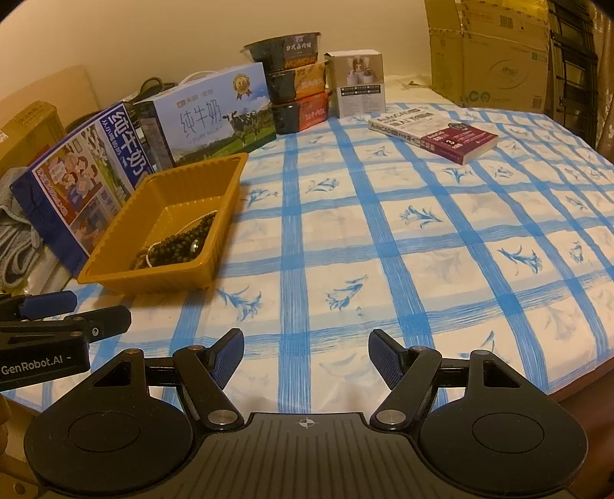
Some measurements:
What's the z-distance of the point at (286, 291) from the camera?
1) 179.8cm 2) 55.7cm 3) 100.1cm 4) 31.0cm
4
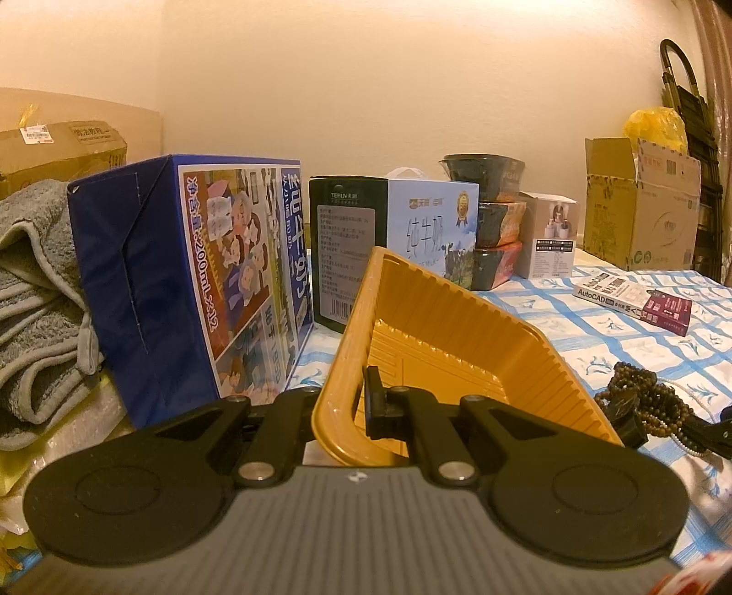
What's the z-distance of the point at (212, 277) from the camera?
1) 18.5cm 2) 2.5cm 3) 9.4cm 4) 4.8cm
1
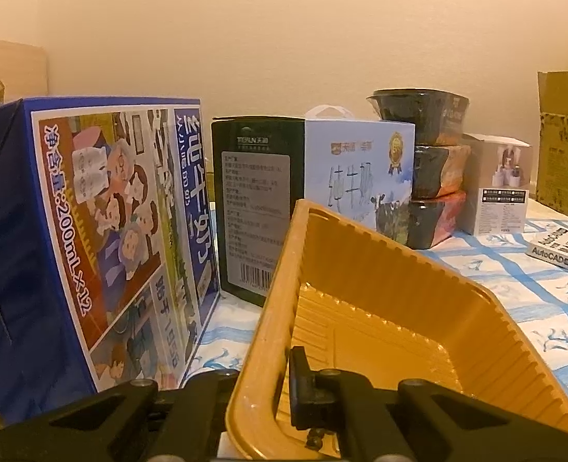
What's the z-distance of the point at (230, 163) from the camera?
1) 19.6cm 2) 39.7cm
2
